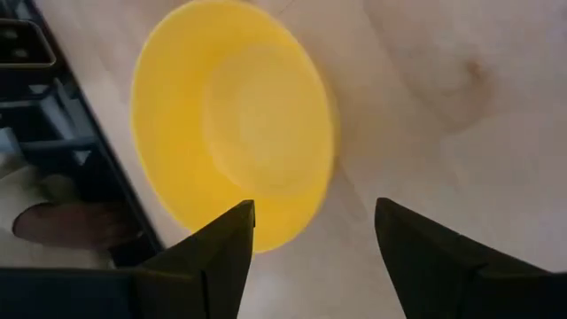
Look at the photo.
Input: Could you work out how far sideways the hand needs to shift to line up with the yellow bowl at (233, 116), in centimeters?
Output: The side offset from the fingertips to the yellow bowl at (233, 116) works out to 4.4 cm left.
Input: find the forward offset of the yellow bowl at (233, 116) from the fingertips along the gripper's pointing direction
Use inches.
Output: For the fingertips to be even with the yellow bowl at (233, 116), the arm must advance 3.4 in.
